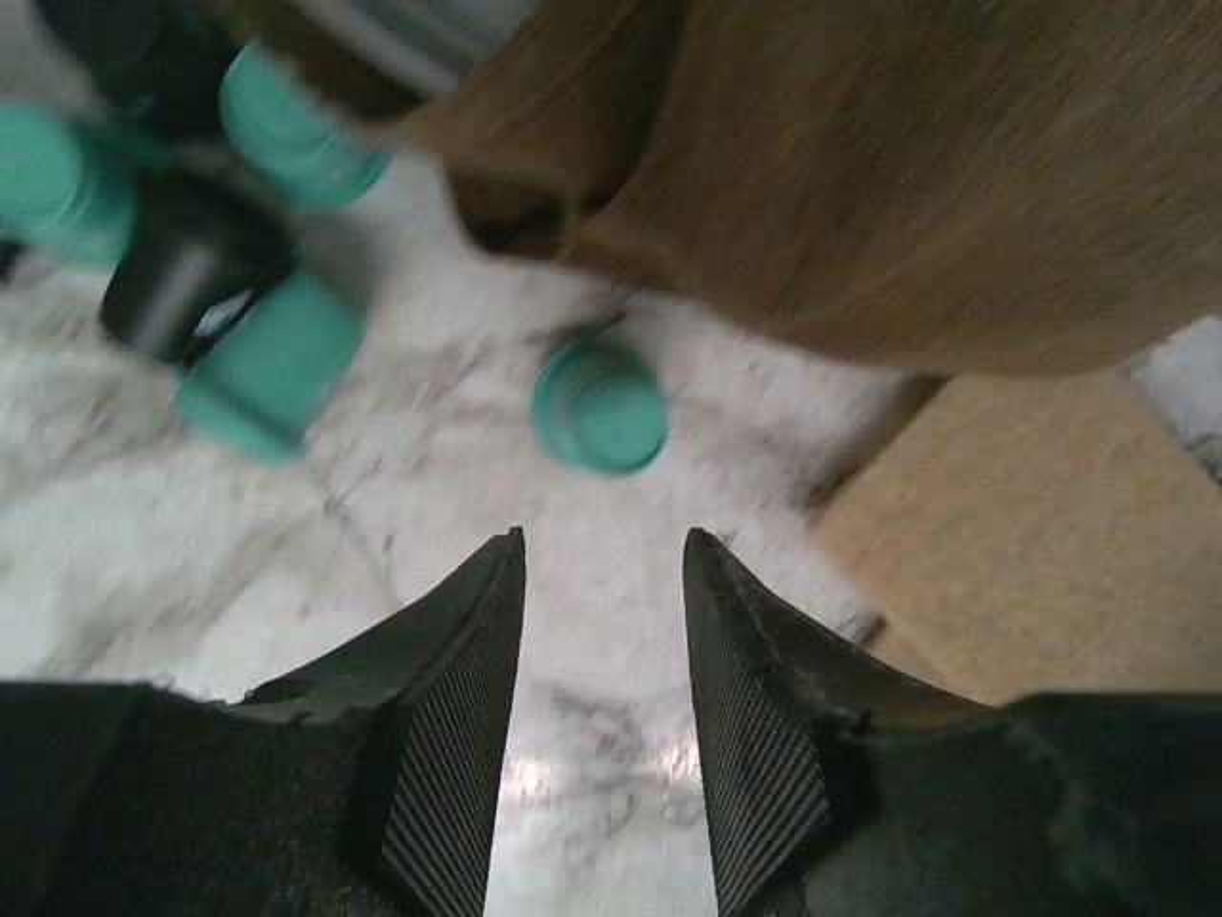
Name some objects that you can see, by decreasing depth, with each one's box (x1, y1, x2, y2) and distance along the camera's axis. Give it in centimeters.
1. brown cardboard box: [815, 373, 1222, 703]; 22.7 cm
2. green cup: [176, 273, 363, 460]; 17.7 cm
3. green cup: [533, 338, 668, 478]; 17.6 cm
4. black cup: [101, 170, 296, 367]; 17.0 cm
5. green cup: [220, 46, 391, 208]; 15.7 cm
6. black cup: [32, 0, 239, 141]; 15.6 cm
7. green cup: [0, 101, 137, 267]; 15.5 cm
8. brown cloth: [210, 0, 1222, 374]; 11.6 cm

